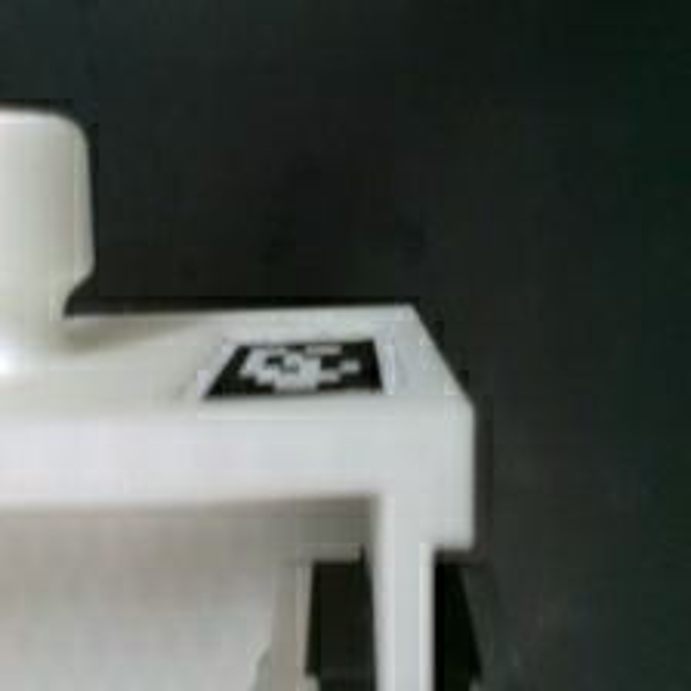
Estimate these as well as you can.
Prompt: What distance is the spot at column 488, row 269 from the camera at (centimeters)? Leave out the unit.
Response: 13

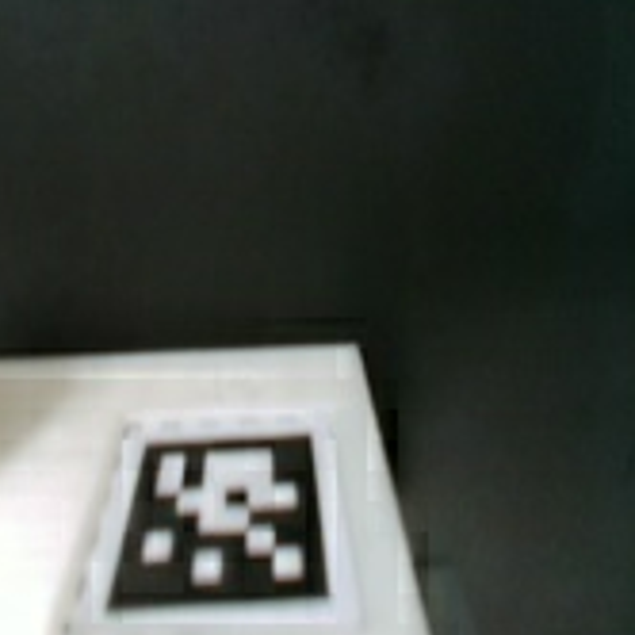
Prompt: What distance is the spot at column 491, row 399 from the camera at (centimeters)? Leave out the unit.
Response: 9

